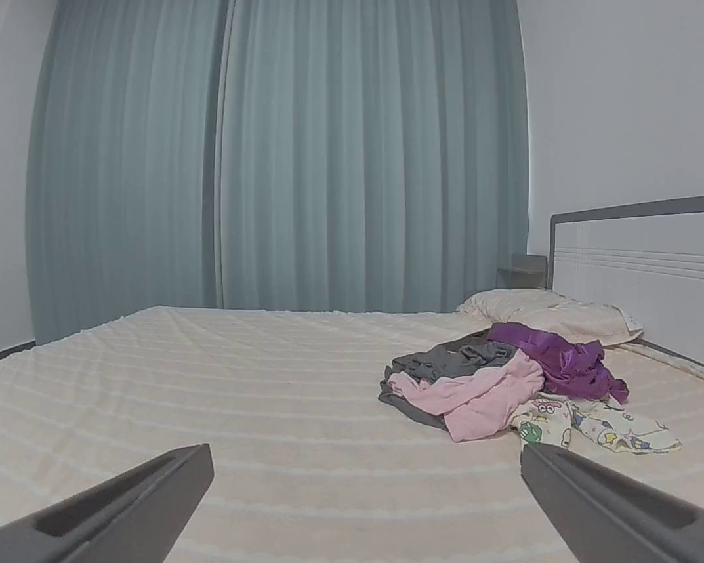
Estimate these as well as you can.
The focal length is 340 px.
pixel (100, 62) distance to camera	5.7 feet
Distance (pixel (608, 42), pixel (450, 12))	3.6 feet
pixel (450, 12)/pixel (435, 336) farther from lens	Pixel (450, 12)
pixel (49, 304) depth (from camera)	6.3 feet
straight-line distance pixel (128, 54) to pixel (49, 304)	5.8 feet
which farther pixel (608, 42) vs pixel (128, 54)	Pixel (128, 54)
